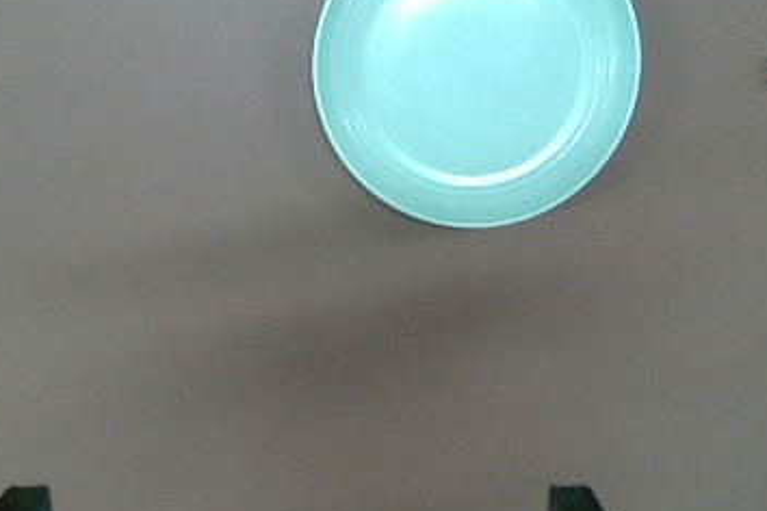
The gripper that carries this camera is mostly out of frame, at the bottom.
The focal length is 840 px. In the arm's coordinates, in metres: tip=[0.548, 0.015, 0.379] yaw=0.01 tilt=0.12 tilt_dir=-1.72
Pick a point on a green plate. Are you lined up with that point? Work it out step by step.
Green plate: pixel (475, 63)
Where the gripper would land: (349, 169)
Offset right in the image ≈ 0.080 m
Offset up in the image ≈ 0.061 m
Image right, in the arm's axes = (cos(yaw), sin(yaw)) = (cos(0.01), sin(0.01)) = (1.000, 0.010)
Image up, in the arm's axes = (-sin(yaw), cos(yaw)) = (-0.010, 1.000)
Move = offset right * image right + offset up * image up = 0.080 * (1.000, 0.010) + 0.061 * (-0.010, 1.000) = (0.079, 0.062) m
New position = tip + move = (0.548, 0.015) + (0.079, 0.062) = (0.627, 0.077) m
Distance to move = sqrt(0.079^2 + 0.062^2) = 0.100 m
Lined up (within 0.02 m)? 0.100 >= 0.02, so no
